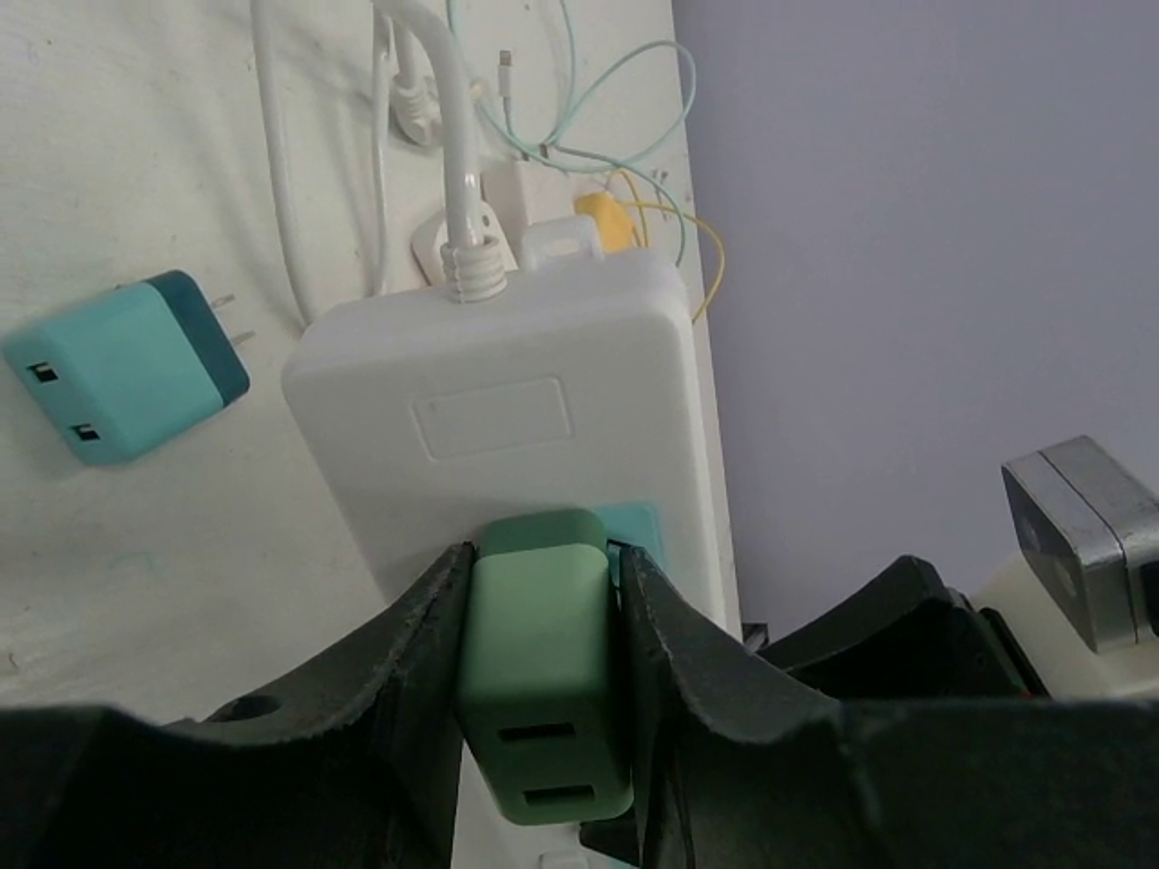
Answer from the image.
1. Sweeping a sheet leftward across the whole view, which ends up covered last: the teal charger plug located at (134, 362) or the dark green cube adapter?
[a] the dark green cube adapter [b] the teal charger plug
[b]
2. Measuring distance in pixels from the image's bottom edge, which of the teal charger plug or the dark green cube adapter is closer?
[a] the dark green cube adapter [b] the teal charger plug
[a]
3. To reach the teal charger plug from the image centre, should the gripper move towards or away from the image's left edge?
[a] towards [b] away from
[a]
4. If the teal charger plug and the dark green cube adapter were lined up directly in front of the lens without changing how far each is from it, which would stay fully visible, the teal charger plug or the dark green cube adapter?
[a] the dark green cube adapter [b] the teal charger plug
[a]
